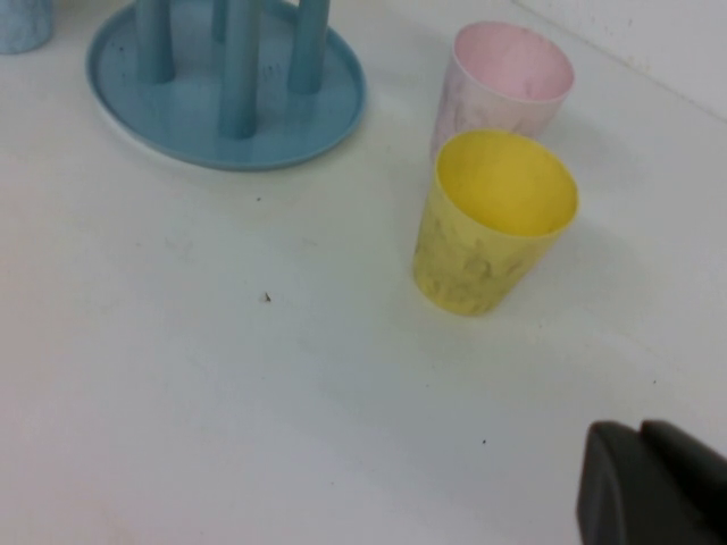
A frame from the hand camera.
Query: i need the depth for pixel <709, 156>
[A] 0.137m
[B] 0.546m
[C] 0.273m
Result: [B]
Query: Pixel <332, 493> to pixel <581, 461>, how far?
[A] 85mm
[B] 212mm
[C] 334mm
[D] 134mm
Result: [D]
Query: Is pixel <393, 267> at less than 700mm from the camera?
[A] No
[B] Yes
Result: [B]
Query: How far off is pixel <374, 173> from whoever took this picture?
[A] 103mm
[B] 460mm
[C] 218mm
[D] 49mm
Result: [B]
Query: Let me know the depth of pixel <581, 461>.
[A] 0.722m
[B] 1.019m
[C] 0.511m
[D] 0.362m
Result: [D]
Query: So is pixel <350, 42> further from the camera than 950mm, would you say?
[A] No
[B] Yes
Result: [A]
